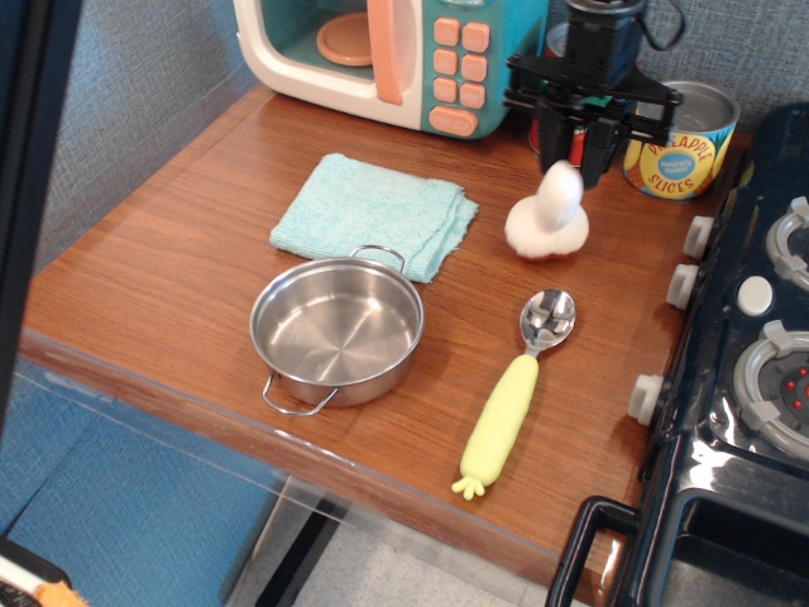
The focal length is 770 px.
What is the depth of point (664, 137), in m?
0.42
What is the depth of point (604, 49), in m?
0.41
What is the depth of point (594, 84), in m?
0.42
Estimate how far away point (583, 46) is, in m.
0.41
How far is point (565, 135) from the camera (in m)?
0.47
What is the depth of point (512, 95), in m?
0.46
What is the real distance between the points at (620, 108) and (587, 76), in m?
0.03
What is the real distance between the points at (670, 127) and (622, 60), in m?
0.04
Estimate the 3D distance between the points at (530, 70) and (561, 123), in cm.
3.6
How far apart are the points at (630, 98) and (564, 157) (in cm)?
7.1
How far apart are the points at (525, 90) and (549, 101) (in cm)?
2.3
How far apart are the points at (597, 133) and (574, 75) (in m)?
0.04
